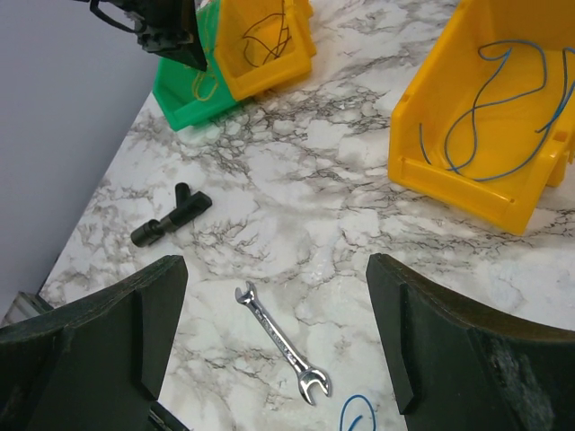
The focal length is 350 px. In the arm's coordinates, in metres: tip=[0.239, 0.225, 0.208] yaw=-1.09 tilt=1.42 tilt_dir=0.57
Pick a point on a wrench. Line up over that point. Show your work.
Wrench: pixel (310, 374)
Where the gripper would land: (397, 339)
Error right in the image ≈ -0.082 m
Error up in the image ≈ -0.023 m
Image right, in the arm's axes = (cos(yaw), sin(yaw)) = (cos(-1.09), sin(-1.09)) = (0.462, -0.887)
Image up, in the arm's axes = (-sin(yaw), cos(yaw)) = (0.887, 0.462)
Move = error right × image right + error up × image up = -0.082 × (0.462, -0.887) + (-0.023) × (0.887, 0.462) = (-0.058, 0.062) m
Goal = tip + move = (0.239, 0.225) + (-0.058, 0.062) = (0.181, 0.287) m
Length of the move = √((-0.058)² + 0.062²) = 0.085 m
Lined up to begin with (within 0.02 m)? 0.085 ≥ 0.02, so no
